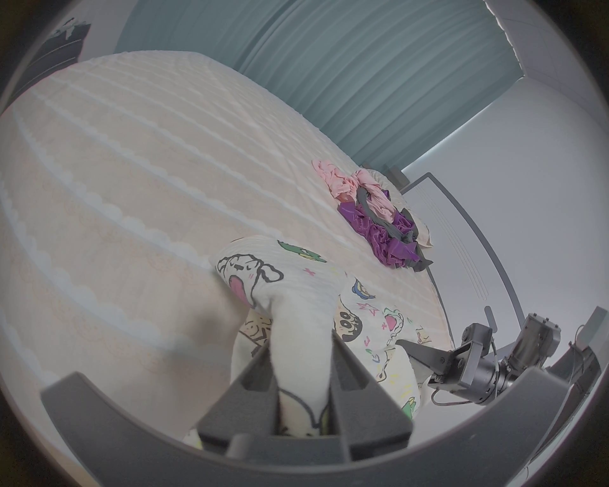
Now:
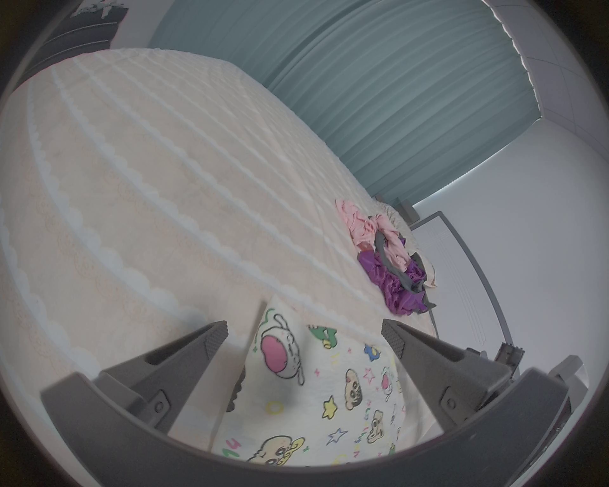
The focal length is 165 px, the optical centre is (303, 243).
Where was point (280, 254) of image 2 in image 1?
[247, 194]
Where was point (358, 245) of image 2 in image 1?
[337, 198]
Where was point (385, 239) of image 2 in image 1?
[367, 193]
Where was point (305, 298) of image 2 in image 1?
[274, 232]
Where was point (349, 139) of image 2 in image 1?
[328, 110]
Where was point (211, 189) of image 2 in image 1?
[179, 147]
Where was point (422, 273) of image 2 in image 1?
[411, 224]
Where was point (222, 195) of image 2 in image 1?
[190, 151]
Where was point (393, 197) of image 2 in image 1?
[381, 164]
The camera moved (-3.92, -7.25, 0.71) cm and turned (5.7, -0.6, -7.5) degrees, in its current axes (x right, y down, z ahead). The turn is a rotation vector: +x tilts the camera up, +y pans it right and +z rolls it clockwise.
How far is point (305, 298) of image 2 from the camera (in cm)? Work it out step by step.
In image 1: (274, 232)
Lens distortion: small
With the camera's turn undone = (274, 232) rotated by (-5.7, 0.6, 7.5) degrees = (276, 245)
Parallax in y = 245 − 298 = -53 px
Pixels from centre = 245 − 243 = 2 px
Depth = (focal length × move down − pixels from centre × move ahead) ÷ parallax = (165 × (-7.25) − 2 × 0.71) ÷ (-53) = (-1196.25 − 1.42) ÷ (-53) = -1197.67 ÷ (-53) = 22.6 cm
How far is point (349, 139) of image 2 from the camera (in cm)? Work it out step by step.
In image 1: (328, 110)
Lens distortion: too large to triangulate
Depth ≈ 123.3 cm
